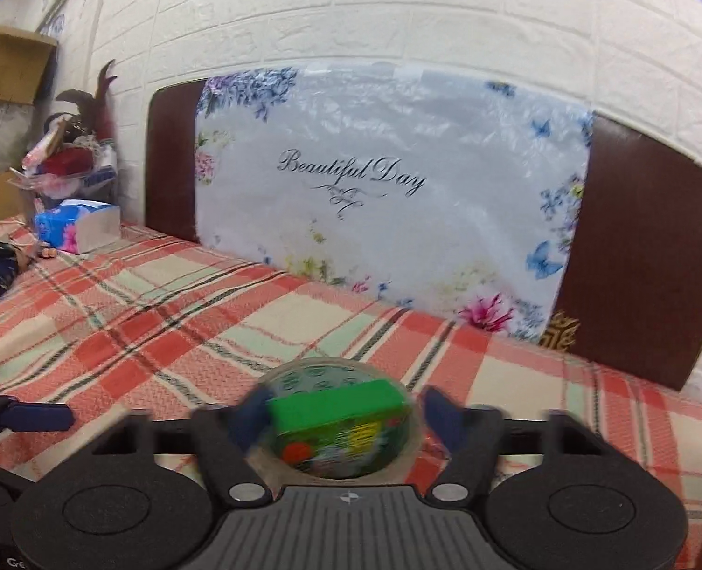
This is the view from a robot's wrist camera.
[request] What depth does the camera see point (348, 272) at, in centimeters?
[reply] 37.4
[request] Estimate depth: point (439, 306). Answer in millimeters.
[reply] 340
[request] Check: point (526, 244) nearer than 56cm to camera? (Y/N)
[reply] Y.
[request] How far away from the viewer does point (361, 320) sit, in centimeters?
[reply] 29.8
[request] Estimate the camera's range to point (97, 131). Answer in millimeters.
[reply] 504
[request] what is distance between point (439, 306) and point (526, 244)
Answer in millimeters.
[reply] 107
